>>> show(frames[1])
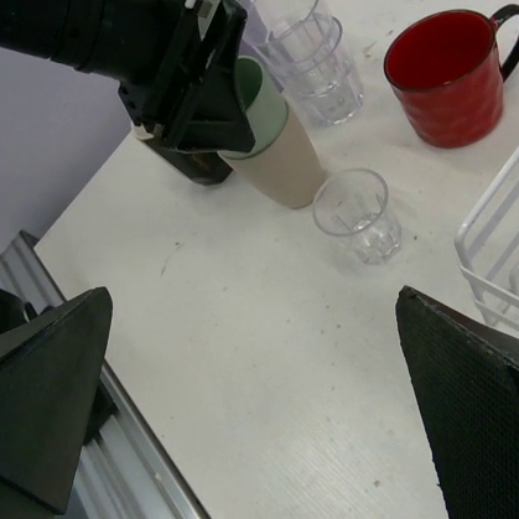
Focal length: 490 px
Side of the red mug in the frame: right.
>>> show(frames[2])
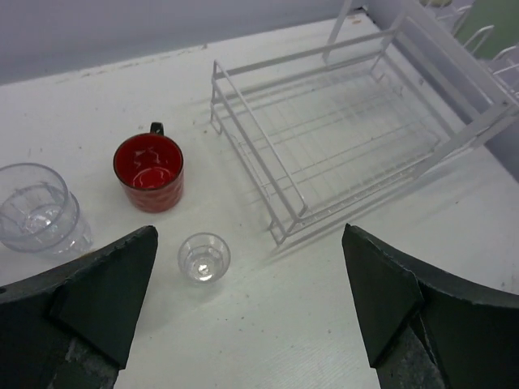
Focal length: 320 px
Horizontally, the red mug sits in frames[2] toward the left.
